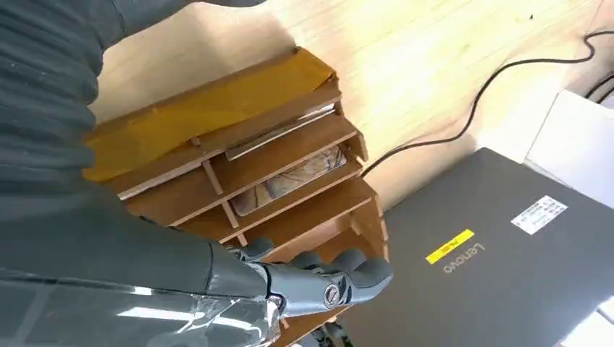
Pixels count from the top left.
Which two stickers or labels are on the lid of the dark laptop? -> A yellow label and a white label are on the laptop's lid.
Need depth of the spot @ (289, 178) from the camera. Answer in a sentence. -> The spot @ (289, 178) sits about 22.6 centimetres away.
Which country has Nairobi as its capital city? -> Nairobi is the capital of Kenya.
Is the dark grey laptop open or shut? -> The laptop appears to be shut.
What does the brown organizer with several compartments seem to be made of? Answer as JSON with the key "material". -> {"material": "wood"}
